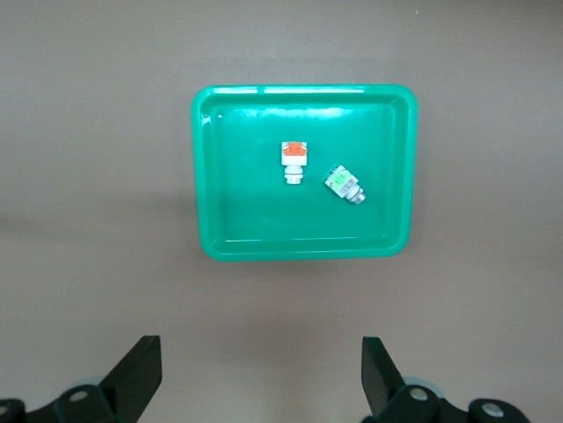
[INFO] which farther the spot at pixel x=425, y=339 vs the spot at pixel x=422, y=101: spot at pixel x=425, y=339
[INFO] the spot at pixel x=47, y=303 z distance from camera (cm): 57.2
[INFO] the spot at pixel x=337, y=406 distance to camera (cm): 64.7
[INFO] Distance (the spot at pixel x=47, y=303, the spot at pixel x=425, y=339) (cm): 66.6
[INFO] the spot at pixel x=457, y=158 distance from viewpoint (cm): 54.9
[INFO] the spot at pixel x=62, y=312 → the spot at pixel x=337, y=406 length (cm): 52.5
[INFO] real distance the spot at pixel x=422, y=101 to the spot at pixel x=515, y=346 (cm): 48.9
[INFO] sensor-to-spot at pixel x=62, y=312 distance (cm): 57.7
